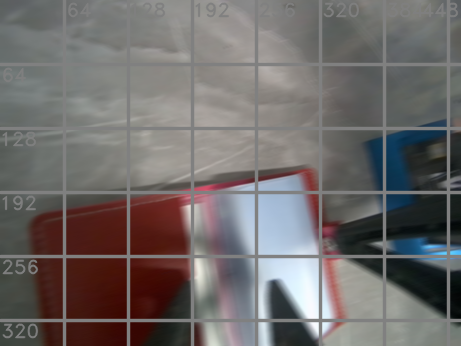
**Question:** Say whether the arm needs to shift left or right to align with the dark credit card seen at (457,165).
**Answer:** Should be right.

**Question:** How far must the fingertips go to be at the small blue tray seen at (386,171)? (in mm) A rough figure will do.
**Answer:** The small blue tray seen at (386,171) is 174 mm away.

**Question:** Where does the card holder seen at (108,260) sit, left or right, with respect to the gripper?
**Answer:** The card holder seen at (108,260)? left.

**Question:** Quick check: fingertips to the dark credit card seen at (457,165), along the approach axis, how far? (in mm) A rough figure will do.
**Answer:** About 83 mm.

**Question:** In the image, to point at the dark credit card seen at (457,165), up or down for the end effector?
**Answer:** That's a move up.

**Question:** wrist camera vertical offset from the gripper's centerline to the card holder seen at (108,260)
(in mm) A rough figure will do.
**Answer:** 22 mm up in the tool frame.

